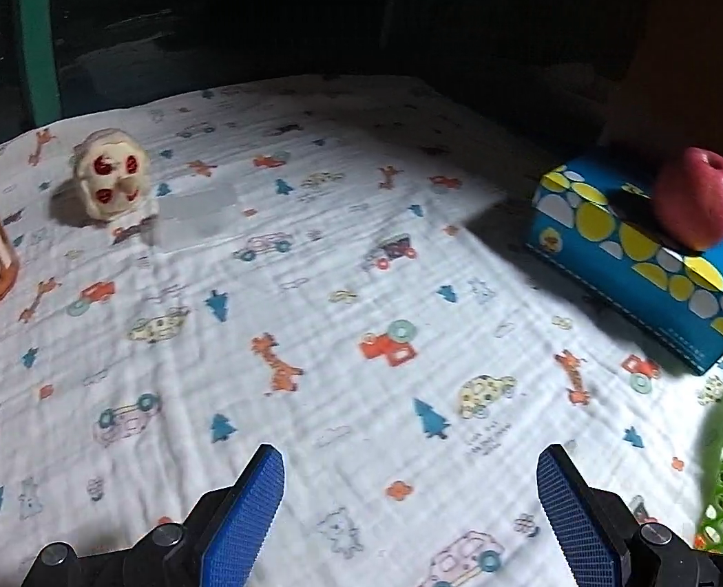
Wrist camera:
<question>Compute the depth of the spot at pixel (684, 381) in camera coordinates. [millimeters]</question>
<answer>I'd estimate 280 mm.</answer>
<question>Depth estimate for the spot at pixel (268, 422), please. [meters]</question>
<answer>Maybe 0.242 m.</answer>
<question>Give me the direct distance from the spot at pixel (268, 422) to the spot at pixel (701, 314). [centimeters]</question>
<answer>It comes to 33.4 cm.</answer>
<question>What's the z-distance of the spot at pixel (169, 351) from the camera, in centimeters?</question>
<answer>About 27.0 cm.</answer>
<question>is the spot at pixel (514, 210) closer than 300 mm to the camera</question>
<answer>No.</answer>
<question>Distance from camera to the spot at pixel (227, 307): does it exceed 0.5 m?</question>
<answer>No.</answer>
